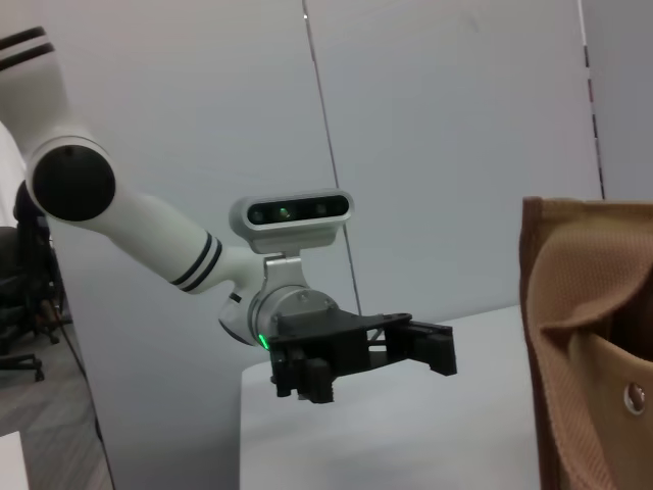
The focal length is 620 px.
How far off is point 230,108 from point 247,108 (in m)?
0.024

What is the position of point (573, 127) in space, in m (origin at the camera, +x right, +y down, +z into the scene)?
(0.372, -0.185, 0.965)

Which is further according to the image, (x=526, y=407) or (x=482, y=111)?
(x=482, y=111)

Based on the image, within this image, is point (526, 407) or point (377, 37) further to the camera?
point (377, 37)

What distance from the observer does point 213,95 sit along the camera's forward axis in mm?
864

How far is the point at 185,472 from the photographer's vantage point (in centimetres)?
90.0

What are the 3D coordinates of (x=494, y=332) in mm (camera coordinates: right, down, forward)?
(232, 124, 894)

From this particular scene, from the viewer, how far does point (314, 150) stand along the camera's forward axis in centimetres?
89.4

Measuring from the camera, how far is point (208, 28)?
2.803 ft

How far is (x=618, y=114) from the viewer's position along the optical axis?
3.031ft

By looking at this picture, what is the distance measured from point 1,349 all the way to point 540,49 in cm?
290.0

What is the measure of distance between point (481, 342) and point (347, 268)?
218 mm

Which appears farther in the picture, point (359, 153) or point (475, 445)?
point (359, 153)

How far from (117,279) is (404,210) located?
0.422 m

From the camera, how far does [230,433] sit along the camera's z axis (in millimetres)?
906

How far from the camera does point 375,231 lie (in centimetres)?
92.7

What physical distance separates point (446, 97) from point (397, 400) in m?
0.458

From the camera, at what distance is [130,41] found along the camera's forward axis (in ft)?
2.746

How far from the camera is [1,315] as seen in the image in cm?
297.1

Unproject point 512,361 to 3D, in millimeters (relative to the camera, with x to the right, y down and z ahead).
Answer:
(224, 145, 779)

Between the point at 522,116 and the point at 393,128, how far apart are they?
20.5cm
